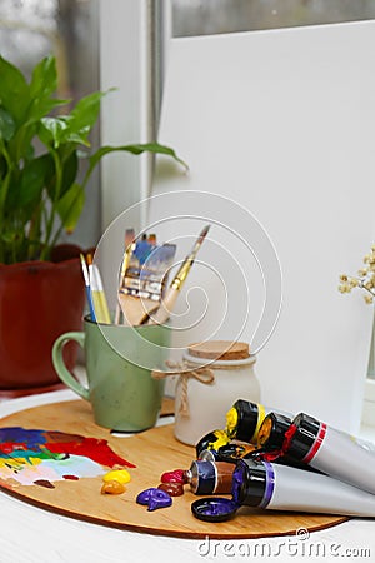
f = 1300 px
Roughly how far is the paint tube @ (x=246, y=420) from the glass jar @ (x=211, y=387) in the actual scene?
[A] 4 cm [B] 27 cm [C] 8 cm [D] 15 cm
C
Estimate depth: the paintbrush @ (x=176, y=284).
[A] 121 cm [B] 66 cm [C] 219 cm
A
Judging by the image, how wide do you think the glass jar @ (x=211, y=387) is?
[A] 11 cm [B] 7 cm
B
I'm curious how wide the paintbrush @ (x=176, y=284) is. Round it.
1 cm
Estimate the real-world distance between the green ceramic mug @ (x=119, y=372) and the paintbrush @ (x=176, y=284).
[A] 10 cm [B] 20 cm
A
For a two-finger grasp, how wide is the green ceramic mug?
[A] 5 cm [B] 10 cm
B
